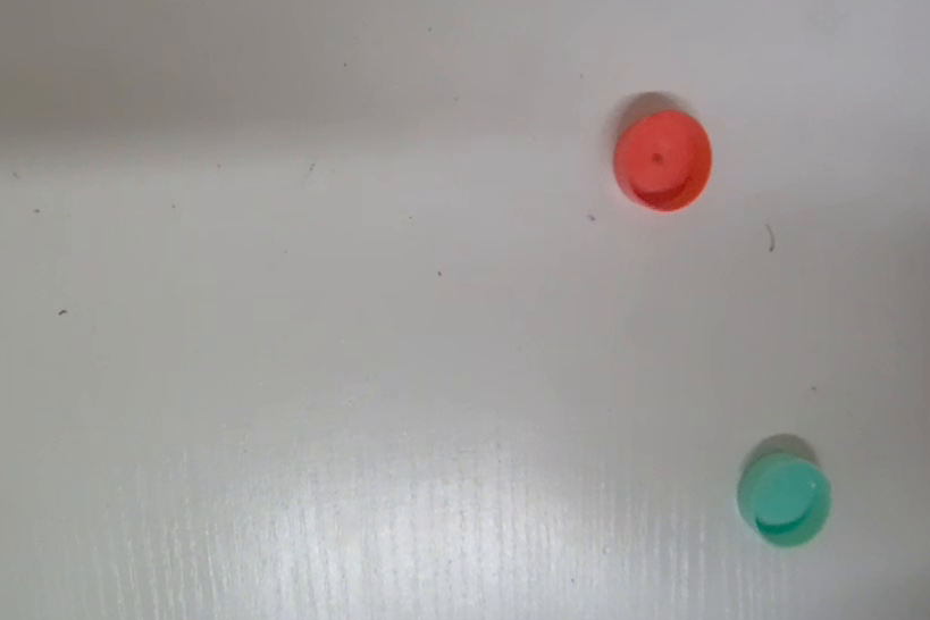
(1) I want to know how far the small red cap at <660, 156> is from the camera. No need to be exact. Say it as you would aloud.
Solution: Two hundred seventeen millimetres.
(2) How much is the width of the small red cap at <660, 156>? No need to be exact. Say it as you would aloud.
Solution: Twenty-seven millimetres.
